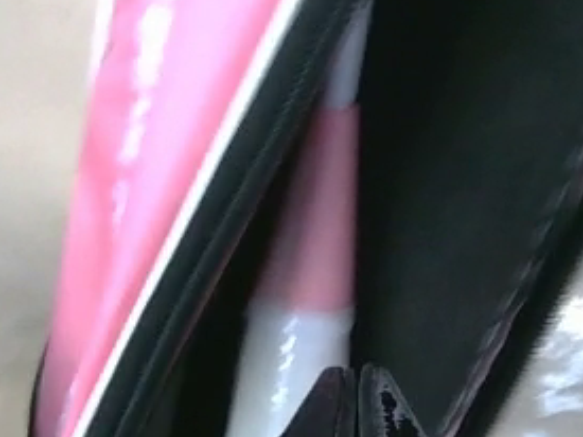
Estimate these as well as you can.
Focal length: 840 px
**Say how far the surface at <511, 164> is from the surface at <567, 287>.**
0.030 metres.

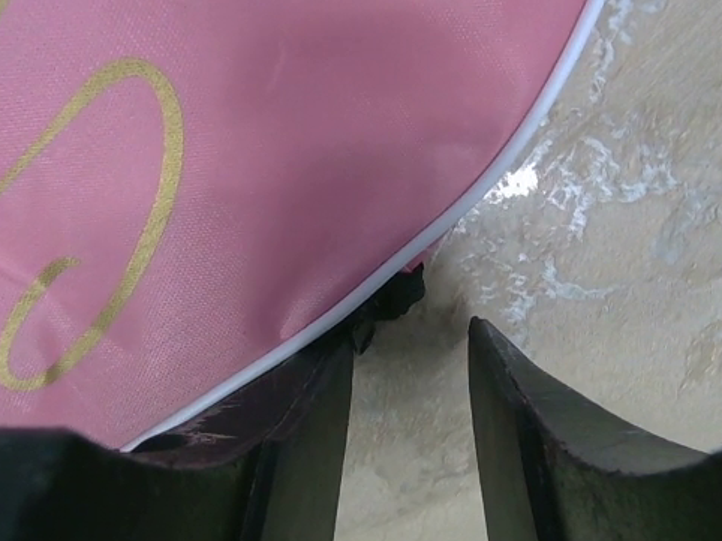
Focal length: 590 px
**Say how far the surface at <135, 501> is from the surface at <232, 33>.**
0.099 metres.

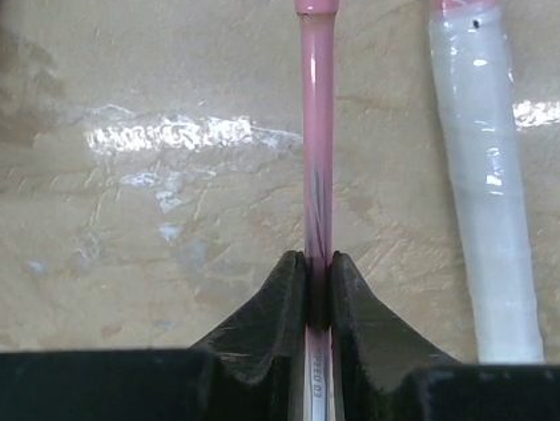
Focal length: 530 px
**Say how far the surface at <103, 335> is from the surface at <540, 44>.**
0.245 metres.

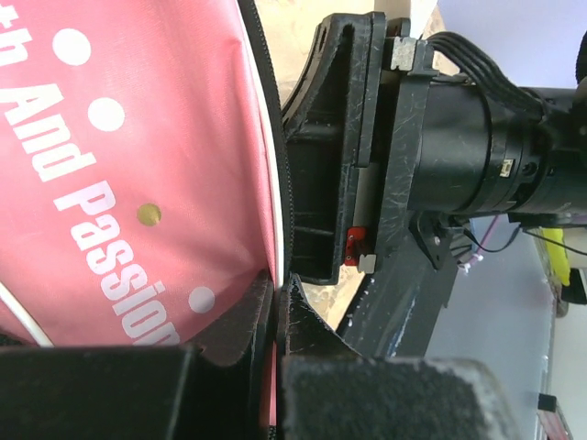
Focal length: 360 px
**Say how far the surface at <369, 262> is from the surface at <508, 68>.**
0.592 metres.

